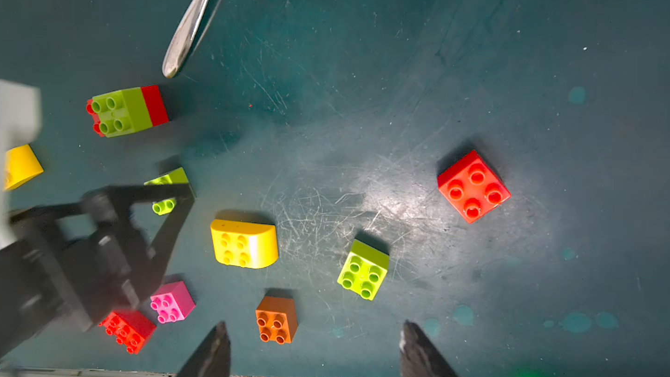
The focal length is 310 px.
If the lime green brick at pixel (x=366, y=267) were nudged slightly to the right from the camera's view, would the lime green brick at pixel (x=366, y=267) and the shiny metal fork at pixel (x=189, y=23) end up further apart or closer together?
=> further apart
Viewing the camera frame through a mirror by mistake, on which side of the gripper would the shiny metal fork at pixel (x=189, y=23) seem to be, right or left?
=> right
If this picture were rotated 90 degrees counterclockwise, which of the shiny metal fork at pixel (x=189, y=23) or the lime green brick at pixel (x=366, y=267) would be further left?
=> the shiny metal fork
